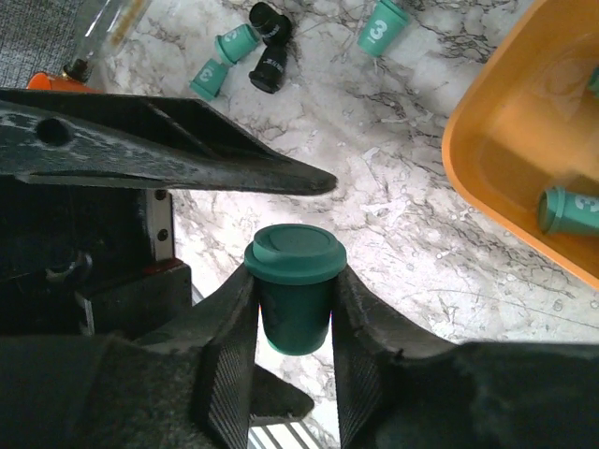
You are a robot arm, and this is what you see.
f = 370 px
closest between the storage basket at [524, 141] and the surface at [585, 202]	The surface at [585, 202].
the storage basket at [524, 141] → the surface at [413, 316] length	171 mm.
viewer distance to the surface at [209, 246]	459 mm.
